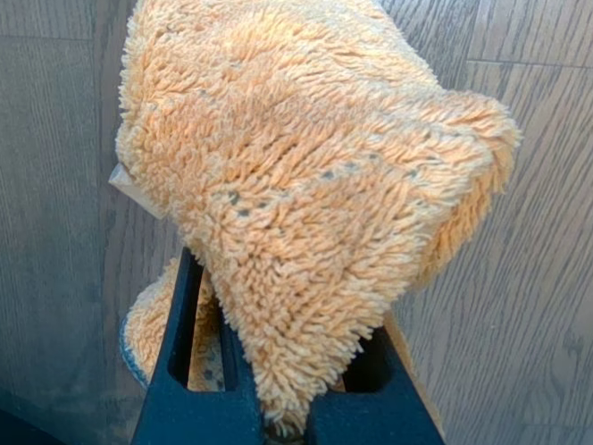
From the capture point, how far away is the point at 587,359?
0.53 meters

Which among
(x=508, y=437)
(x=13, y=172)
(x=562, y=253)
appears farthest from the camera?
(x=508, y=437)

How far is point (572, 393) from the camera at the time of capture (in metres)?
0.54

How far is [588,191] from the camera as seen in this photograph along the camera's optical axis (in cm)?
46.0

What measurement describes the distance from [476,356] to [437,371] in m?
0.04

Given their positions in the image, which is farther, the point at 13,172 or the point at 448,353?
the point at 448,353

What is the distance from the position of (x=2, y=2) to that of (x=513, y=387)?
20.16 inches

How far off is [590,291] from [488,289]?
3.28 inches

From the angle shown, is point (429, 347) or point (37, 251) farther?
point (429, 347)

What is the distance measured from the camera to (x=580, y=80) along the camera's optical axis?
0.42 metres

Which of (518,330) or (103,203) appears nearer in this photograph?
(103,203)

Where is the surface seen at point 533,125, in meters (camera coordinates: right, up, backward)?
(0.165, 0.069, -0.435)

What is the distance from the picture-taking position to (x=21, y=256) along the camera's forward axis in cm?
43.5

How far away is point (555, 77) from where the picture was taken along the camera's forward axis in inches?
16.59

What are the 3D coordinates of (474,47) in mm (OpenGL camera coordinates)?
(117, 118, -407)

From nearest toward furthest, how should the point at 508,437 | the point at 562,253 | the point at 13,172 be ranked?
the point at 13,172
the point at 562,253
the point at 508,437

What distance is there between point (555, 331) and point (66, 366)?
1.374ft

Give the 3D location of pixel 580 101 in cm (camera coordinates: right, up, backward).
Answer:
(19.4, 8.4, -43.1)

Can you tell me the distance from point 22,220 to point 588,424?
1.732ft

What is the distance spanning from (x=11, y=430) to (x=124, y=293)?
0.16 m

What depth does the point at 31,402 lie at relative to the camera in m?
0.49

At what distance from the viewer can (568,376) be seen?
1.745ft

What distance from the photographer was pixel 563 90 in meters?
0.43
